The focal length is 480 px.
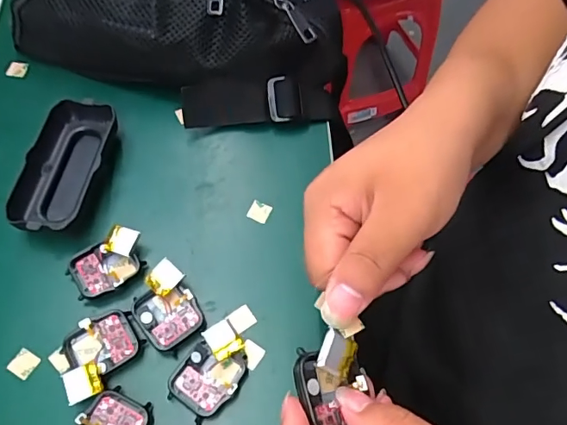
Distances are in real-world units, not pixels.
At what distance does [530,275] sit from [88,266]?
28.6 cm

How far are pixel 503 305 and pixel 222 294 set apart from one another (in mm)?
187

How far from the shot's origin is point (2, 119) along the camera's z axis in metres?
0.402

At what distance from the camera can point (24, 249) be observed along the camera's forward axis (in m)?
0.351

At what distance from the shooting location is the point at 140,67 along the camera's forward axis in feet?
1.307

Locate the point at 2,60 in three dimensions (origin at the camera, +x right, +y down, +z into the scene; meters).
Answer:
(-0.247, -0.133, 0.433)

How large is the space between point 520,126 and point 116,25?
29.9 cm

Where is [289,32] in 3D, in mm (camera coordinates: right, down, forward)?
(5, -141, 386)

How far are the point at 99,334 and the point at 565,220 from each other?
0.289 m

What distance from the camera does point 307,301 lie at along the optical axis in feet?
1.095

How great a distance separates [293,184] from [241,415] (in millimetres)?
174

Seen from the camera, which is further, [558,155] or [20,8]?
[20,8]

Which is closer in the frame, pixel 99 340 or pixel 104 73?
pixel 99 340

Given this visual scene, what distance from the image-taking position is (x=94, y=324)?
0.315 metres

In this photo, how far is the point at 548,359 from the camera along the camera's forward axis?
0.269m

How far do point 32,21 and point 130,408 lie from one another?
0.318m

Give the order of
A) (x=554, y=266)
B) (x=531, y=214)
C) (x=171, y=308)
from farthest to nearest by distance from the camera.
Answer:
(x=171, y=308) > (x=531, y=214) > (x=554, y=266)

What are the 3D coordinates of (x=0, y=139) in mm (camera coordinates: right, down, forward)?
(-226, -58, 390)

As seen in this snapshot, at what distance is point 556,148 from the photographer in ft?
0.890

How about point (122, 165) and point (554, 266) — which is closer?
point (554, 266)

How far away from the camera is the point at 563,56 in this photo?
27.7cm

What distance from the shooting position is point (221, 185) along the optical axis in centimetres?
37.8

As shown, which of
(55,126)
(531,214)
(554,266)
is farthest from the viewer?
(55,126)
